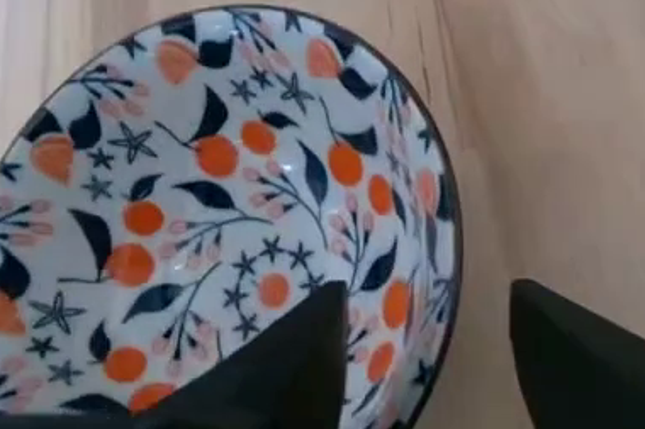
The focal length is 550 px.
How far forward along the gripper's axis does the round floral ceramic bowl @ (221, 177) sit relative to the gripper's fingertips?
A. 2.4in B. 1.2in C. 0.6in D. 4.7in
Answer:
A
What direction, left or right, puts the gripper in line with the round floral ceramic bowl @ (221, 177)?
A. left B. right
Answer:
A
